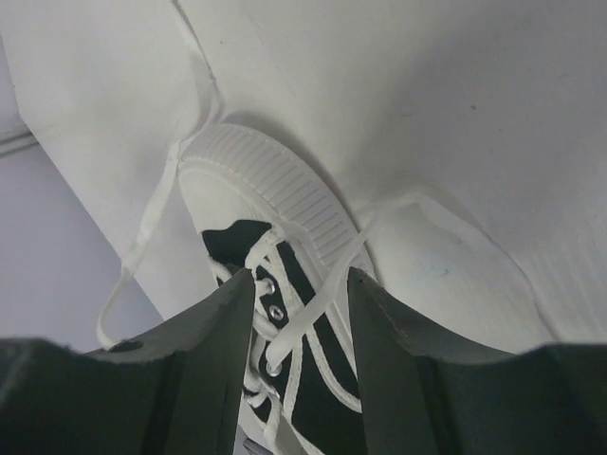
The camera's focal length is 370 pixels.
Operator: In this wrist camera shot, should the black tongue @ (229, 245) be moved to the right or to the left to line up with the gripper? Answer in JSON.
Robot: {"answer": "right"}
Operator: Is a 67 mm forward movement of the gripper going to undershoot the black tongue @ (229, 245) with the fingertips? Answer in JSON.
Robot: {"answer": false}
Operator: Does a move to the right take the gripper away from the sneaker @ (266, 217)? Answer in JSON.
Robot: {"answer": true}
